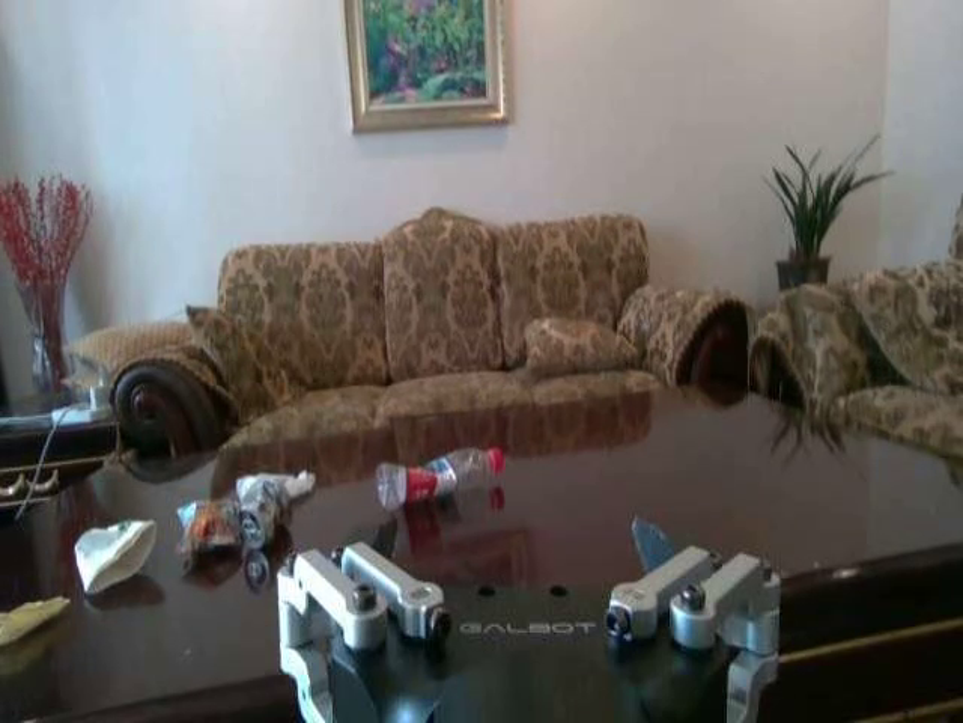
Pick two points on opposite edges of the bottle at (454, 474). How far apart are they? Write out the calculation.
Physical size: about 22.0 cm
Edge pixels: (378, 488), (502, 466)
Size in the image = sqrt((502 - 378)^2 + (488 - 466)^2) = 126 px
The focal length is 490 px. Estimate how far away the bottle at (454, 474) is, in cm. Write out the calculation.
Distance from the camera = focal length * physical size / size in the image = 490 * 22.0 / 126 = 85.6 cm
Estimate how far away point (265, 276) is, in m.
2.153
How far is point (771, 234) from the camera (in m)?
2.681
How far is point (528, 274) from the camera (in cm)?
225.4
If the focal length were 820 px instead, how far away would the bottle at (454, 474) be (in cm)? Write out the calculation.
Distance from the camera = focal length * physical size / size in the image = 820 * 22.0 / 126 = 143.2 cm
